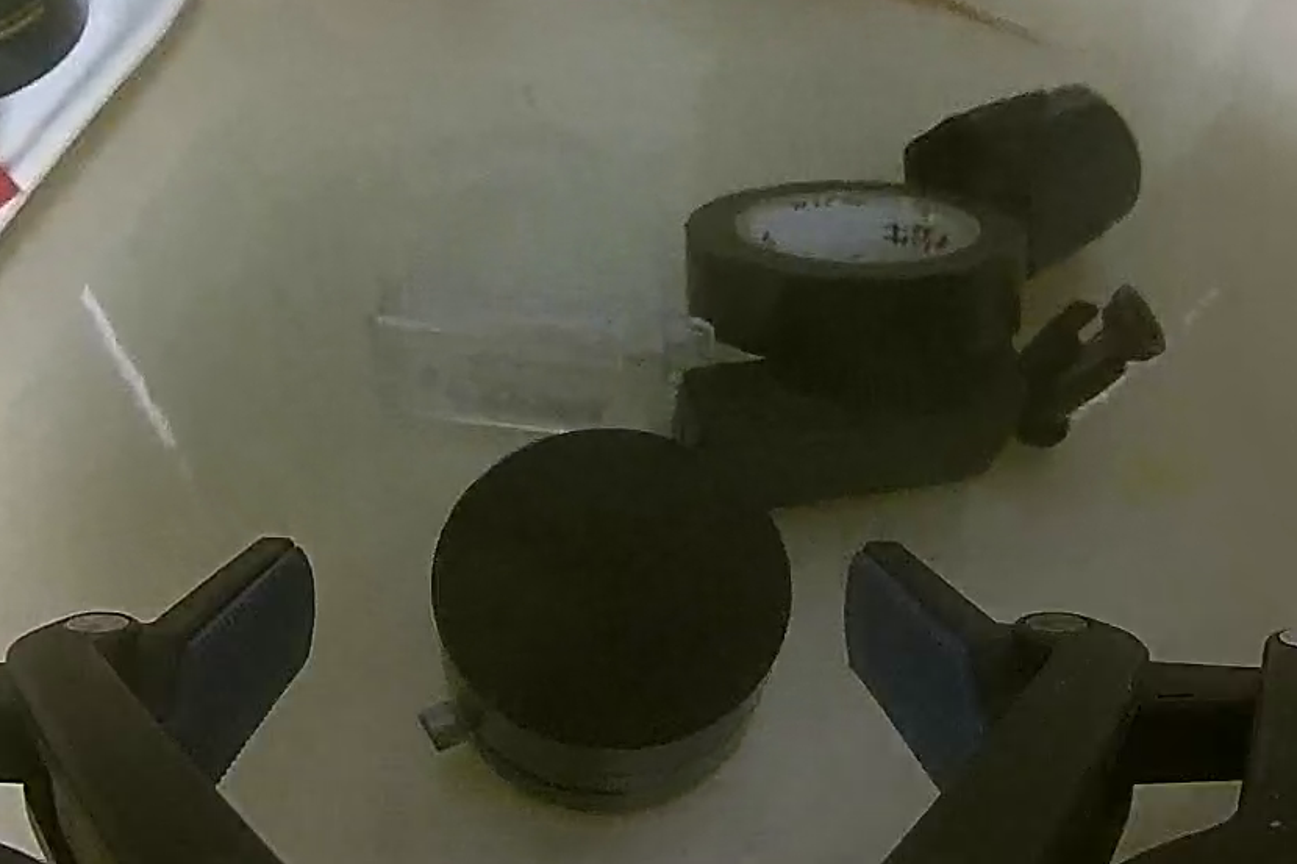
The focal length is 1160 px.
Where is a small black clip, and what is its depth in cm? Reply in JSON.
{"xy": [1089, 357], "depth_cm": 23.1}
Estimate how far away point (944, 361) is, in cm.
21.9
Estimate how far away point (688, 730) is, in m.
0.166
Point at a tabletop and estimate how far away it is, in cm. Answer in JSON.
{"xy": [433, 128], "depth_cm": 30.7}
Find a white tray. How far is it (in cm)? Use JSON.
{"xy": [121, 5], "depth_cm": 32.2}
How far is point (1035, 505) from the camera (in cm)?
23.7
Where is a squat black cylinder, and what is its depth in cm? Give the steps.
Location: (611, 606)
Opposite edges: (433, 620), (788, 620)
Span in the image = 788 - 433 = 355 px
Real span: about 5.5 cm
Distance = focal length * real span / span in the image = 1160 * 5.5 / 355 = 18.0 cm
